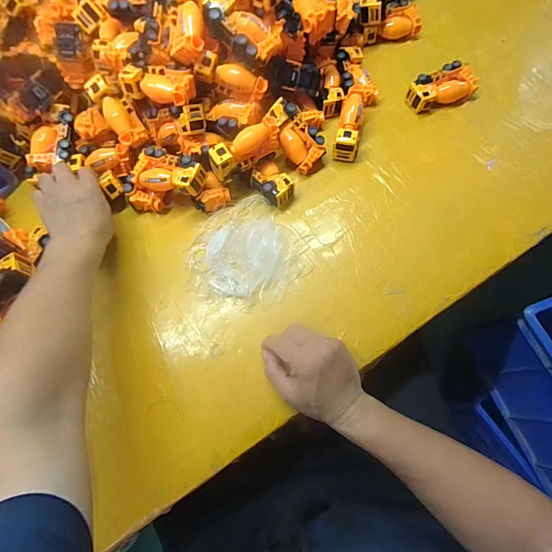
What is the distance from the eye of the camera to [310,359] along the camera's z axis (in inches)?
15.09

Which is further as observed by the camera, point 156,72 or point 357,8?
point 357,8

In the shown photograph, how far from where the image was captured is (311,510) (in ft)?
1.451

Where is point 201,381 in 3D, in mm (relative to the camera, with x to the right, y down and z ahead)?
(-98, 139, 449)

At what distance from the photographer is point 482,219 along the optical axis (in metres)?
0.500

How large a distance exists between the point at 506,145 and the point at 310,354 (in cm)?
45.4

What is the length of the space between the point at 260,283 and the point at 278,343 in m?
0.099

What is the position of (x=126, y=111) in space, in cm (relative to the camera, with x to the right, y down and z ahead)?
(-22.5, -24.6, 51.3)

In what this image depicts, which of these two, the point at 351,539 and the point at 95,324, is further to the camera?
the point at 95,324

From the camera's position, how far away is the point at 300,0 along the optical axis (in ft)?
1.618

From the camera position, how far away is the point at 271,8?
0.469 metres

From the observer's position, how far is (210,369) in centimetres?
45.5

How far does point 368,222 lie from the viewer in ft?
1.660

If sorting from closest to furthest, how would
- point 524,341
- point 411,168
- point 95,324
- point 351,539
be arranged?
1. point 351,539
2. point 95,324
3. point 411,168
4. point 524,341

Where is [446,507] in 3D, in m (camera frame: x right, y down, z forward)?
(0.173, 0.235, 0.347)

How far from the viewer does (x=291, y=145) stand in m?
0.525

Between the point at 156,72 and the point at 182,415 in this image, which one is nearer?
the point at 182,415

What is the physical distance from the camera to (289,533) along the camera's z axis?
42.0cm

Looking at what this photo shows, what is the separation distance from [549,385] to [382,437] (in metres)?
0.423

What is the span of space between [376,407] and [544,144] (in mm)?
481

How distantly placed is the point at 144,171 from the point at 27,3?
0.445m

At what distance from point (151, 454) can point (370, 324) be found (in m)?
0.320

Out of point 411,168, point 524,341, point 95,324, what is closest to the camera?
point 95,324
